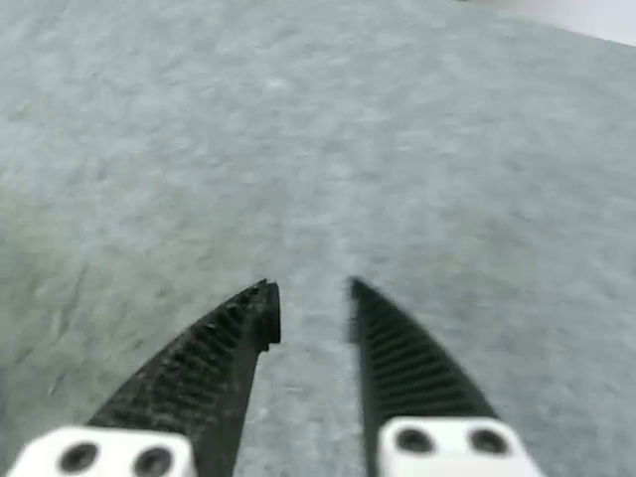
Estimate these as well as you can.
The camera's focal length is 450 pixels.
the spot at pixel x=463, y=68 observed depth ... 0.32m.
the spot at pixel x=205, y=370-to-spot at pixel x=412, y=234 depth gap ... 0.18m.
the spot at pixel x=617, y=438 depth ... 0.26m.
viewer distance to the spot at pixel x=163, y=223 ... 0.26m.
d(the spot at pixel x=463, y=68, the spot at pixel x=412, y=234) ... 0.13m.
